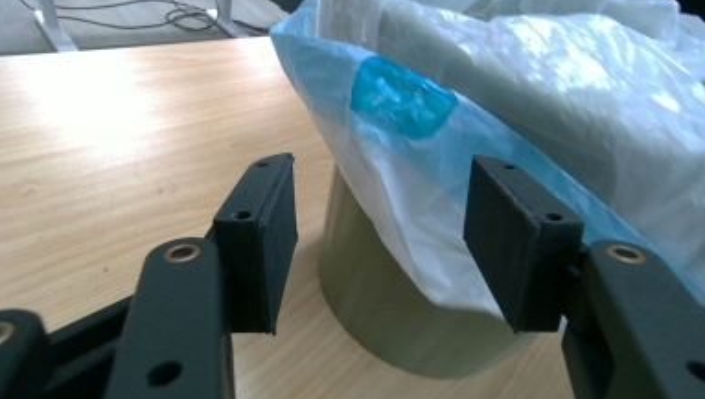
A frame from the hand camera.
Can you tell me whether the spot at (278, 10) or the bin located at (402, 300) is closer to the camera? Going with the bin located at (402, 300).
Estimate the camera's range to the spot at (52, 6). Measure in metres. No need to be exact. Close to 1.51m.
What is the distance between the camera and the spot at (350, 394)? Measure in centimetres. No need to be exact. About 24cm.
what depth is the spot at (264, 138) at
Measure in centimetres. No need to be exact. About 40cm.
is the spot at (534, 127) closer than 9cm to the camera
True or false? false
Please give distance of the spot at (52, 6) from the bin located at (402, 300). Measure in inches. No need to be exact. About 75in, straight-line.
